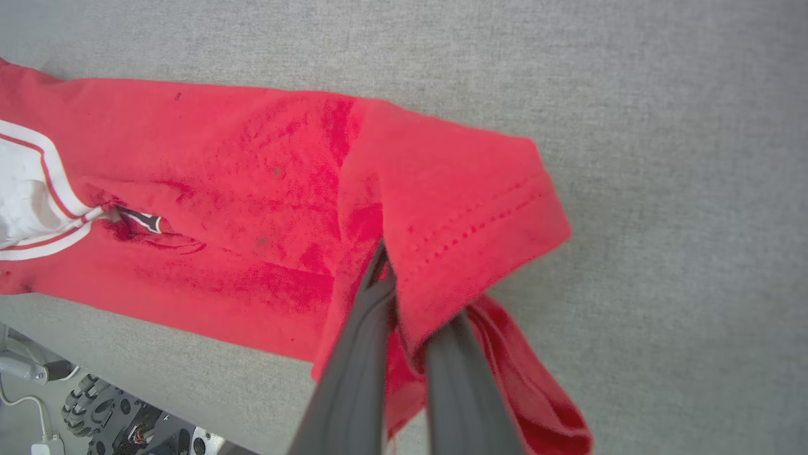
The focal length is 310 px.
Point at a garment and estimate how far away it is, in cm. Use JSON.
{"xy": [262, 179], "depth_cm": 16.7}
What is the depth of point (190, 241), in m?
0.185
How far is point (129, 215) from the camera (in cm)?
19.5
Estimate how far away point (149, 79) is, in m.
0.200
